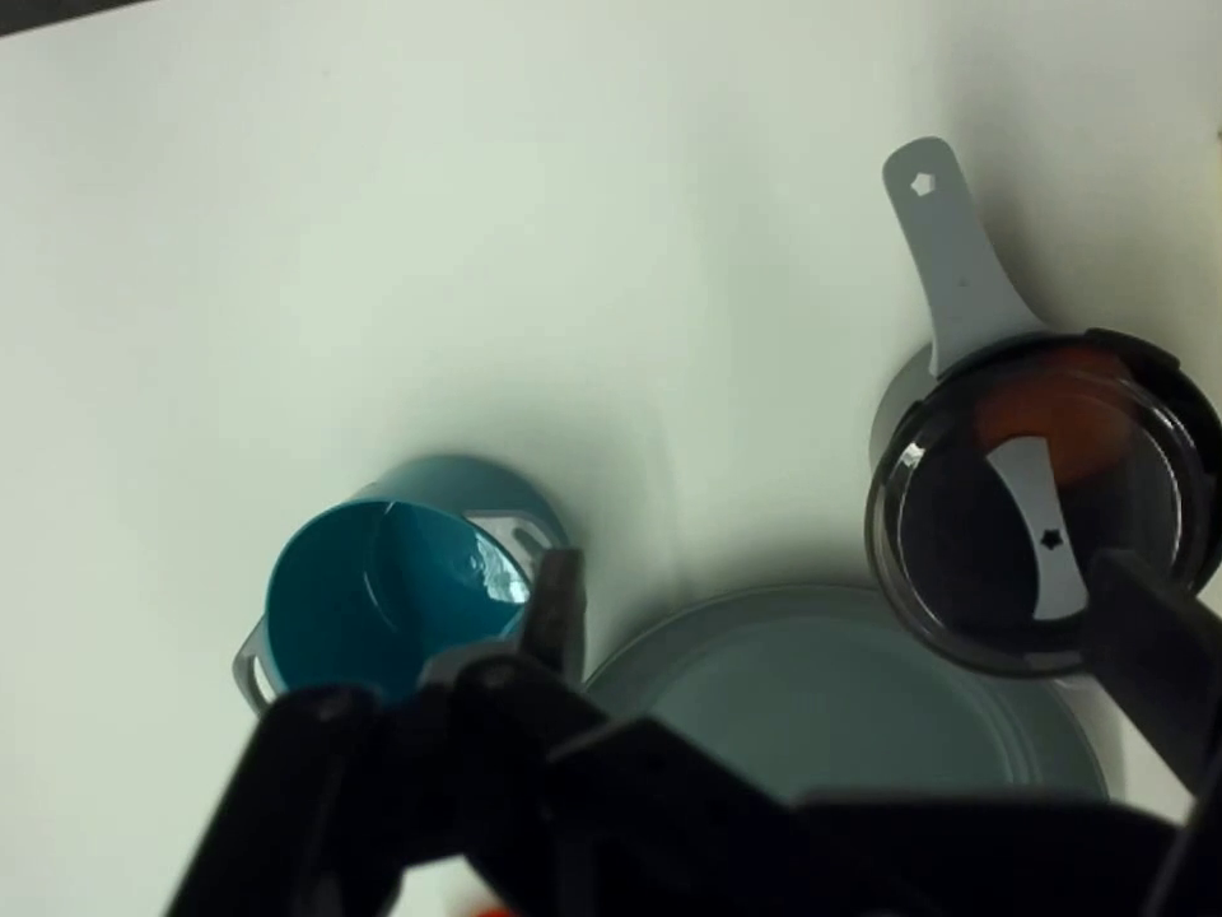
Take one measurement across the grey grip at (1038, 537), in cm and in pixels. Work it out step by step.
Real span ≈ 6.5 cm
Opposite edges: (1013, 438), (1059, 618)
Span in pixels = √((1059 - 1013)² + (618 - 438)²) = 186 px
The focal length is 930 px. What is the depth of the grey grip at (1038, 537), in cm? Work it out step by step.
Distance from the camera = focal length · real span / span in pixels = 930 · 6.5 / 186 = 32.5 cm
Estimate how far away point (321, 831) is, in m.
0.089
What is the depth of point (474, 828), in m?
0.117
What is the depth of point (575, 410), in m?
0.417
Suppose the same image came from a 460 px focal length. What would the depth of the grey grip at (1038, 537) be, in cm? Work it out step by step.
Distance from the camera = focal length · real span / span in pixels = 460 · 6.5 / 186 = 16.1 cm
